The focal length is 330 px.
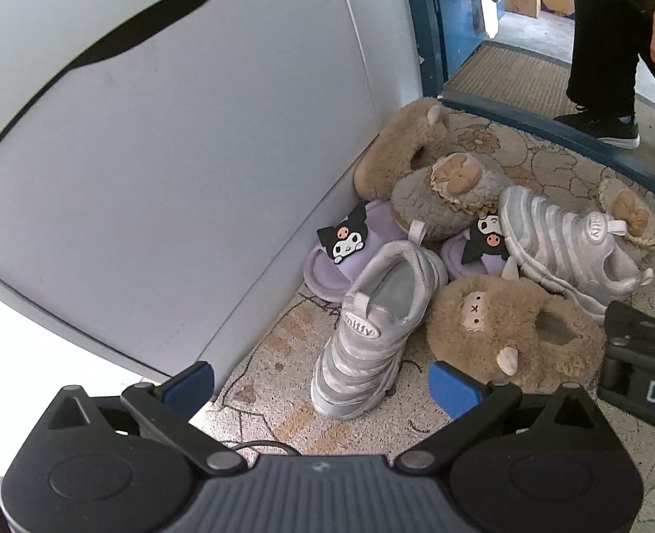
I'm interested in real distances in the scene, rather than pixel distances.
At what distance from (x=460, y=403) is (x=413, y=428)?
28.2cm

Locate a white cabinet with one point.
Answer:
[161, 179]

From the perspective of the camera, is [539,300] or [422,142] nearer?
[539,300]

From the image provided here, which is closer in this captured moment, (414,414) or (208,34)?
(208,34)

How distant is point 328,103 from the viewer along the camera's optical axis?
15.05 inches

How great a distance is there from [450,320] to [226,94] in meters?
0.317

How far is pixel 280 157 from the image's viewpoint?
0.358 metres

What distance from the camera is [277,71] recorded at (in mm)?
302

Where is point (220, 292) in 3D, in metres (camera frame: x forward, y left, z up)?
(0.360, 0.122, -0.029)

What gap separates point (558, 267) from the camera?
12.06 inches

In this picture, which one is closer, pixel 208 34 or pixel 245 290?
pixel 208 34

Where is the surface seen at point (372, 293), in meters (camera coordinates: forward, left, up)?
(0.411, -0.057, -0.034)

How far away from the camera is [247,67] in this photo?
0.892 feet

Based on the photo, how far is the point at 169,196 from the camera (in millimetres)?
263

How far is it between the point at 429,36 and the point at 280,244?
1.732 ft

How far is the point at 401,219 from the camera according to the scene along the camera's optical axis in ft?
1.374

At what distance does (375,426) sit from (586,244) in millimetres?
320

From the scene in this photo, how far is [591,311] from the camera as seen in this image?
0.319 meters
